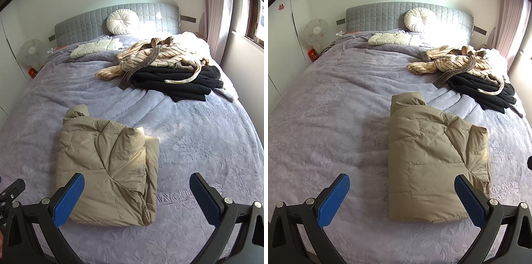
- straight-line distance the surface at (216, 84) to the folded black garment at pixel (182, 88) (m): 0.208
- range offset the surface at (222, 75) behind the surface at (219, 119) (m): 0.133
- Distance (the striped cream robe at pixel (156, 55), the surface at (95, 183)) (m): 0.504
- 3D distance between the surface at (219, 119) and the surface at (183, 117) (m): 0.154
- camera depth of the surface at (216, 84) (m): 0.468
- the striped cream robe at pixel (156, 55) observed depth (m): 0.439
